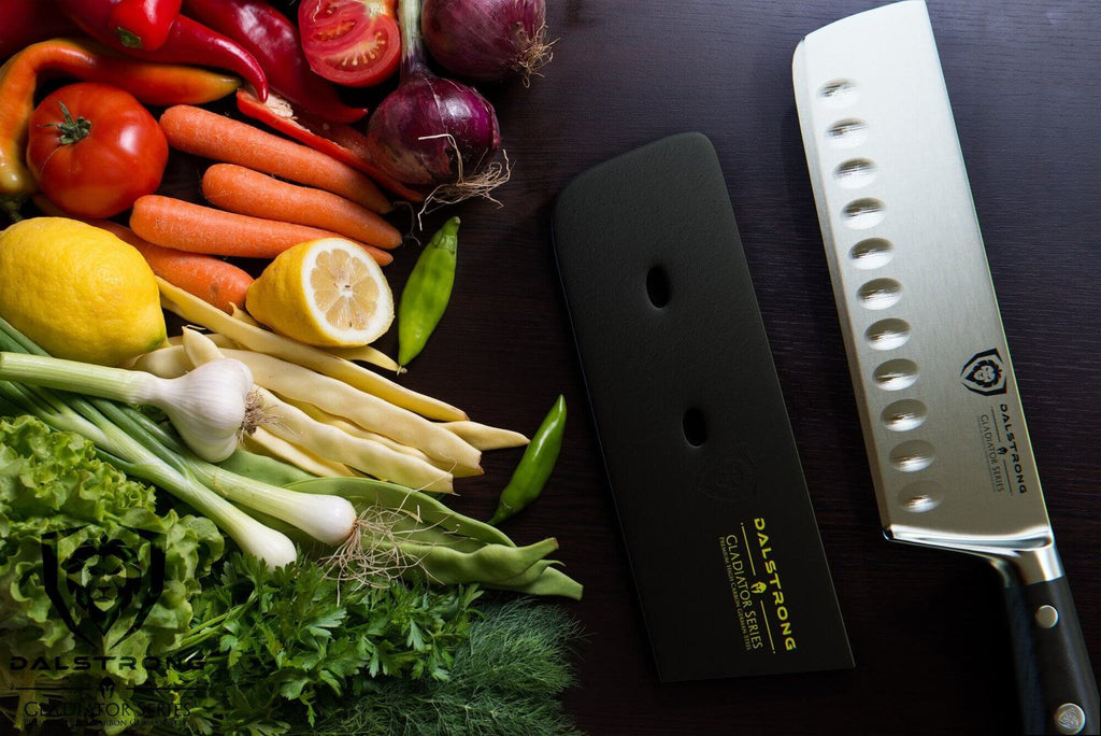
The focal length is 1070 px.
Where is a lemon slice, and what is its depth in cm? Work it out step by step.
Pixel: (324, 294)
Edge pixels: (248, 287), (394, 301)
Size in the image = √((394 - 248)² + (301 - 287)²) = 147 px
Physical size ≈ 4.9 cm
Distance = focal length · physical size / size in the image = 1070 · 4.9 / 147 = 35.7 cm
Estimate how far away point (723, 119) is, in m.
0.38
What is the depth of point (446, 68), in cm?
37.2
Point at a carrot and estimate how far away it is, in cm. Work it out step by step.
Pixel: (223, 229)
Edge pixels: (130, 216), (392, 256)
Size in the image = √((392 - 130)² + (256 - 216)²) = 265 px
Physical size ≈ 9.2 cm
Distance = focal length · physical size / size in the image = 1070 · 9.2 / 265 = 37.1 cm
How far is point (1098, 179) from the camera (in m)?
0.37
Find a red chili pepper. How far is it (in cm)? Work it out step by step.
Pixel: (320, 138)
Edge pixels: (237, 92), (422, 193)
Size in the image = √((422 - 237)² + (193 - 92)²) = 211 px
Physical size ≈ 7.5 cm
Distance = focal length · physical size / size in the image = 1070 · 7.5 / 211 = 38.0 cm
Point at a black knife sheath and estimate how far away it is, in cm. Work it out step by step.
Pixel: (695, 420)
Edge pixels: (625, 155), (757, 671)
Size in the image = √((757 - 625)² + (671 - 155)²) = 533 px
Physical size ≈ 18.2 cm
Distance = focal length · physical size / size in the image = 1070 · 18.2 / 533 = 36.5 cm
